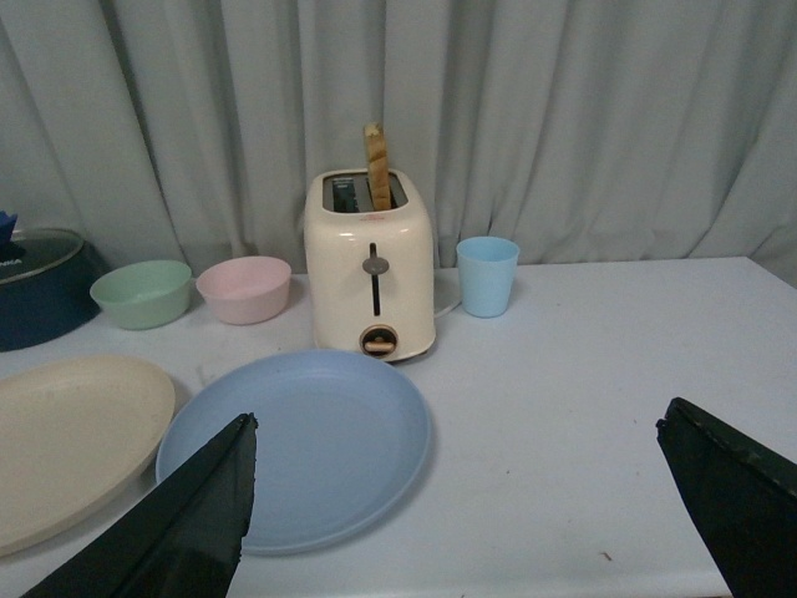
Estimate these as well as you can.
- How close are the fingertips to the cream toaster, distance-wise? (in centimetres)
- approx. 37.8 cm
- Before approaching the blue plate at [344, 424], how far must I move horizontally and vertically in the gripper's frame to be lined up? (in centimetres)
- 6.1 cm to the left, 26.2 cm down
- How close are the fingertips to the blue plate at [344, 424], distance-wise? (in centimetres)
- approx. 38.4 cm
